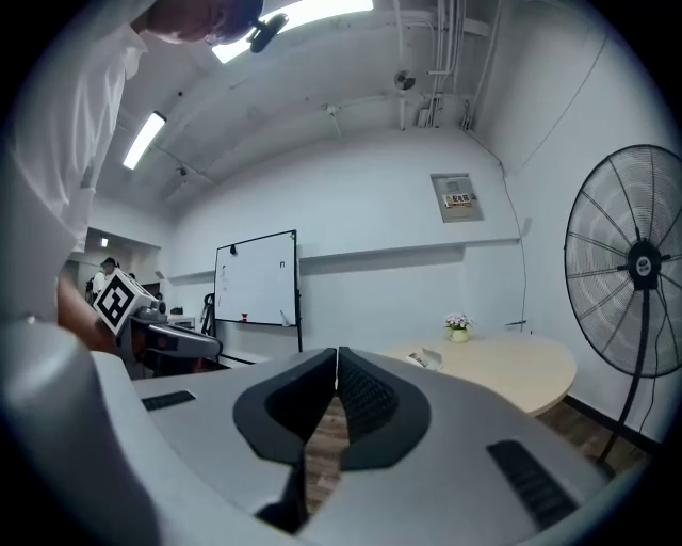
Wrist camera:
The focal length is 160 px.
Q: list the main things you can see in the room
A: whiteboard, black fan, table, potted flowers, wall panel, ceiling lights, people
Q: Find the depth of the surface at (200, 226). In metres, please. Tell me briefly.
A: Roughly 2.21m from the viewpoint.
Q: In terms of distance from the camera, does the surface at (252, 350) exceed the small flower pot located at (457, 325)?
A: yes
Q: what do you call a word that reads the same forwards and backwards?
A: It's called a palindrome, like 'level'.
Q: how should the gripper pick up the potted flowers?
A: Grip the pot gently around its sides, keep it upright and avoid crushing the blooms.
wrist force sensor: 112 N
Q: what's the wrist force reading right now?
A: The wrist force sensor reads 112 N.
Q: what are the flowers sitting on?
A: the pale round-edged table
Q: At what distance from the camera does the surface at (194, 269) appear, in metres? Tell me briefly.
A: I'd estimate 2.06m.
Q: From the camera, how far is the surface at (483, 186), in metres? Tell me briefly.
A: Approximately 1.29m.
